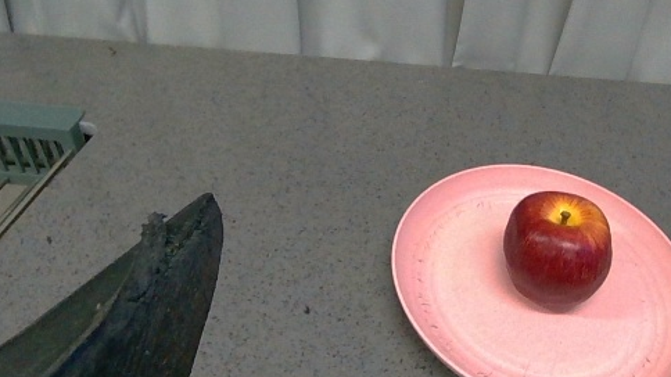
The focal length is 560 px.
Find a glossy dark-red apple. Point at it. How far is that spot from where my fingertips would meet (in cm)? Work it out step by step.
Where the fingertips would meet: pixel (451, 211), depth: about 10.2 cm
Glossy dark-red apple: pixel (559, 248), depth: about 37.6 cm
Forward = object depth - fingertip depth = 37.6 - 10.2 = 27.4 cm
Right of the fingertips: about 10.1 cm
Down from the fingertips: about 7.6 cm
Total distance = sqrt(forward^2 + right^2 + down^2) = sqrt(27.4^2 + 10.1^2 + 7.6^2) = 30.2 cm
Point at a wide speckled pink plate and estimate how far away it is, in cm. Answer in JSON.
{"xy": [466, 290], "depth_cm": 42.3}
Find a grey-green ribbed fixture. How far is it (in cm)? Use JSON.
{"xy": [9, 146], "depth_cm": 60.1}
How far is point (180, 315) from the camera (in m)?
0.083
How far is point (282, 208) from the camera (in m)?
0.500
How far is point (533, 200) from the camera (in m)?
0.414
